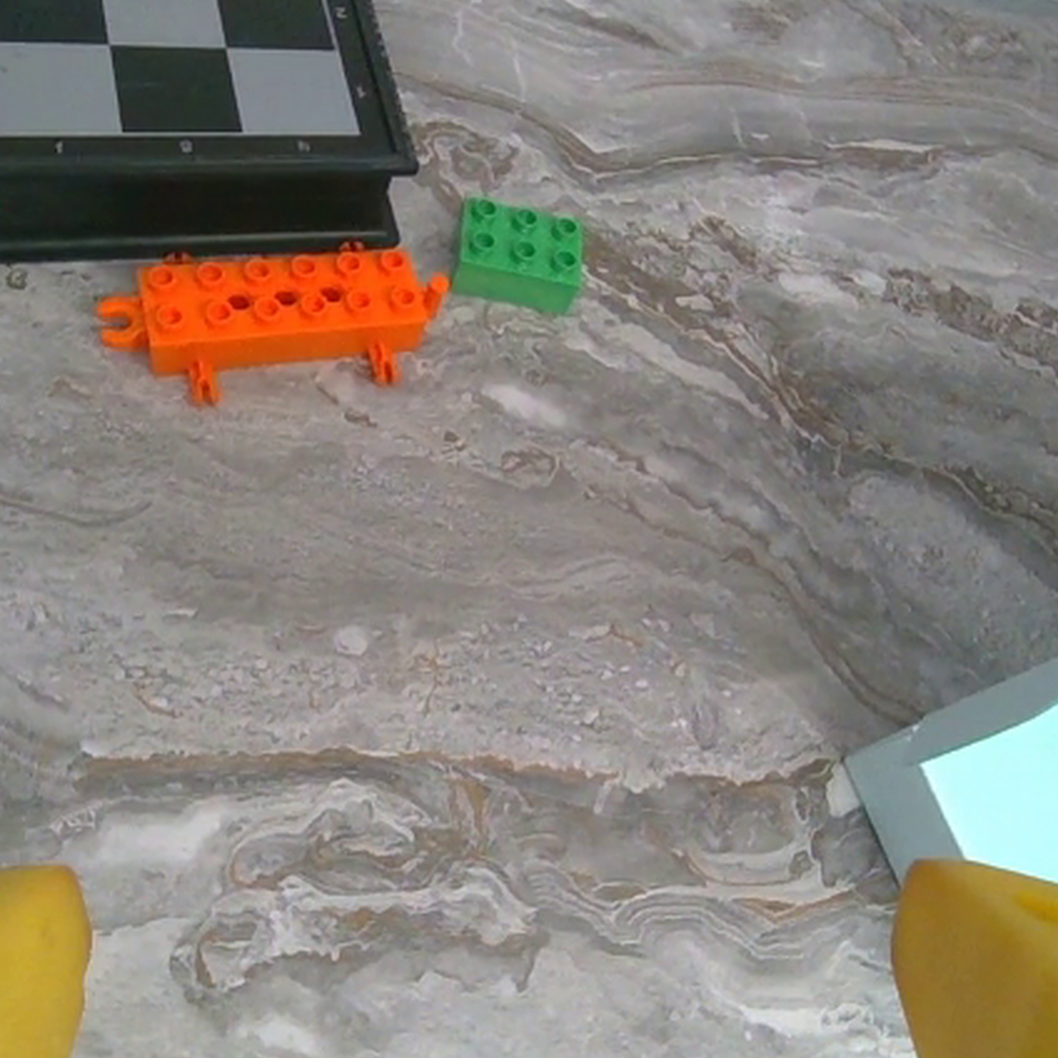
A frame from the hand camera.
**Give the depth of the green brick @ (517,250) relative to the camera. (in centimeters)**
around 37.3 centimeters

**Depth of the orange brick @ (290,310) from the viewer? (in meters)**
around 0.339 meters

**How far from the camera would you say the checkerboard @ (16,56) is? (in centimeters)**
around 32.5 centimeters

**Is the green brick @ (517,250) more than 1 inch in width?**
yes

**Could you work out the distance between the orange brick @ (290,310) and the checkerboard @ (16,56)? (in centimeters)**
around 12.3 centimeters

